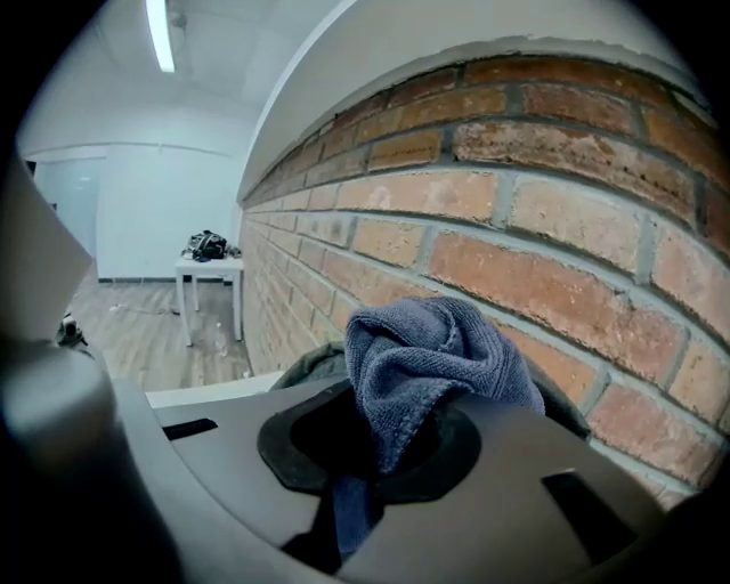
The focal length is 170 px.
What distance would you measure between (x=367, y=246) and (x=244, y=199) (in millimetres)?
2887

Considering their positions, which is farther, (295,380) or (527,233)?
(295,380)

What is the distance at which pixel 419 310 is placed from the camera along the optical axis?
93 millimetres

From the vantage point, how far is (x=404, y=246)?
17.9 cm

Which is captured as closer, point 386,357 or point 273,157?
point 386,357

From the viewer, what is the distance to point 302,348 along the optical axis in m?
0.36

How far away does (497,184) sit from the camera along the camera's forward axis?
0.362 ft

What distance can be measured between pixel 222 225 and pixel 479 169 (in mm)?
3426

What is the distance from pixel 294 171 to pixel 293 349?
0.52 m

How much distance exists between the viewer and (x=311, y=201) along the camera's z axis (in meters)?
0.34

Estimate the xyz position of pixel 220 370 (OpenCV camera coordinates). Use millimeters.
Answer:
(-1279, 673, 1103)

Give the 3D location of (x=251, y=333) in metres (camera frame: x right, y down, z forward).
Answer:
(-0.795, 0.285, 0.984)

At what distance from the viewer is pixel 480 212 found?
0.12m

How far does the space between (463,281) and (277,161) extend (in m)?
0.85

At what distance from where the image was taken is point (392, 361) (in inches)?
3.01

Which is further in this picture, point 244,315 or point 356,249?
point 244,315

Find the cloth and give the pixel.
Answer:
(440,354)

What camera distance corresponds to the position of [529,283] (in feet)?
0.33
